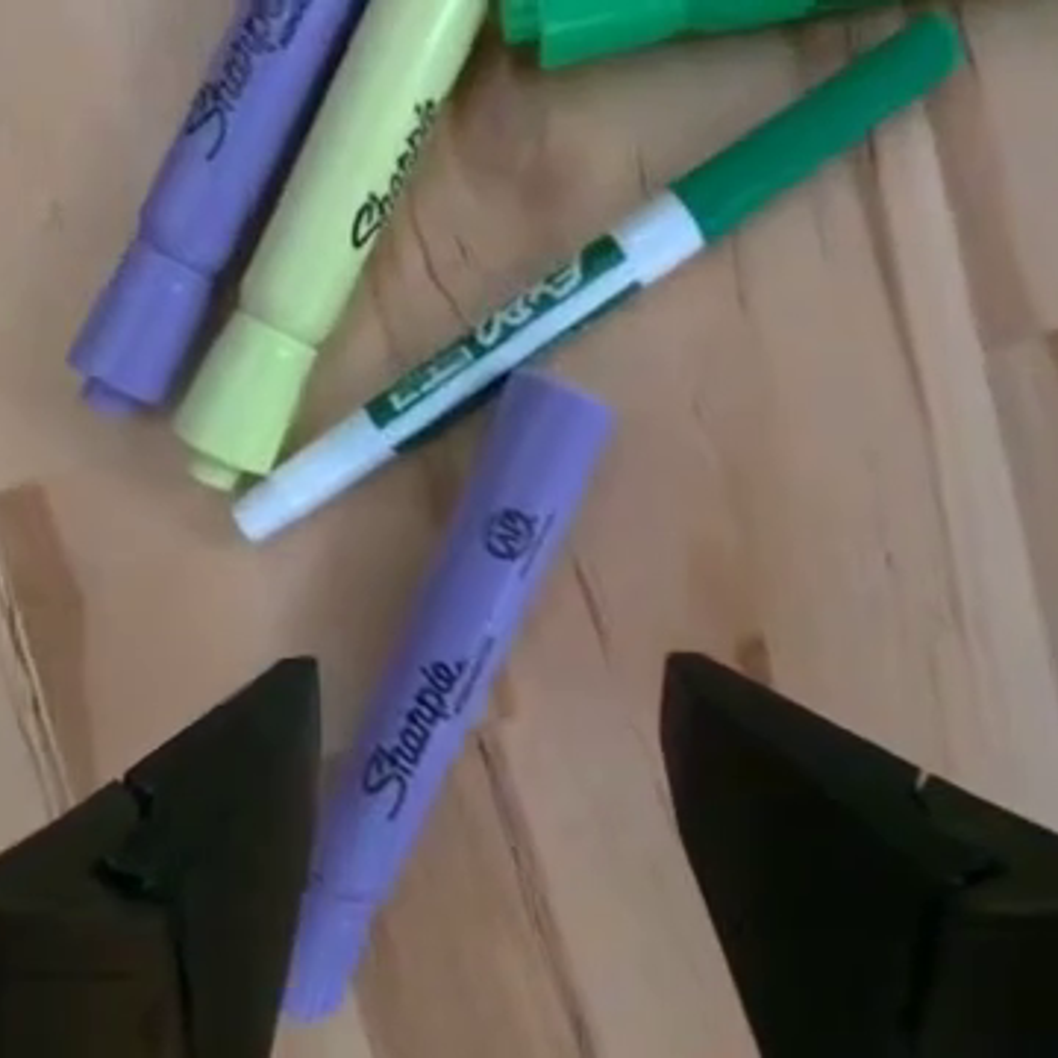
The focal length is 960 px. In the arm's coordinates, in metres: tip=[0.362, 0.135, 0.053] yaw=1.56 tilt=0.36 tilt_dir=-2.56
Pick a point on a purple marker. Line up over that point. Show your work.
Purple marker: pixel (548, 439)
Where the gripper would land: (541, 613)
Gap right in the image ≈ 0.003 m
Gap up in the image ≈ 0.030 m
Image right, in the arm's axes = (cos(yaw), sin(yaw)) = (cos(1.56), sin(1.56)) = (0.011, 1.000)
Image up, in the arm's axes = (-sin(yaw), cos(yaw)) = (-1.000, 0.011)
Move = gap right · image right + gap up · image up = 0.003 · (0.011, 1.000) + 0.030 · (-1.000, 0.011) = (-0.030, 0.003) m
New position = tip + move = (0.362, 0.135) + (-0.030, 0.003) = (0.332, 0.138) m
Length of the move = √((-0.030)² + 0.003²) = 0.030 m
Lined up to begin with (within 0.02 m)? 0.030 ≥ 0.02, so no
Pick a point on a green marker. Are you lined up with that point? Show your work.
Green marker: pixel (821, 127)
Where the gripper would land: (541, 613)
Gap right in the image ≈ 0.044 m
Gap up in the image ≈ 0.078 m
Image right, in the arm's axes = (cos(yaw), sin(yaw)) = (cos(1.56), sin(1.56)) = (0.011, 1.000)
Image up, in the arm's axes = (-sin(yaw), cos(yaw)) = (-1.000, 0.011)
Move = gap right · image right + gap up · image up = 0.044 · (0.011, 1.000) + 0.078 · (-1.000, 0.011) = (-0.078, 0.045) m
New position = tip + move = (0.362, 0.135) + (-0.078, 0.045) = (0.284, 0.180) m
Length of the move = √((-0.078)² + 0.045²) = 0.090 m
Lined up (within 0.02 m)? 0.090 ≥ 0.02, so no
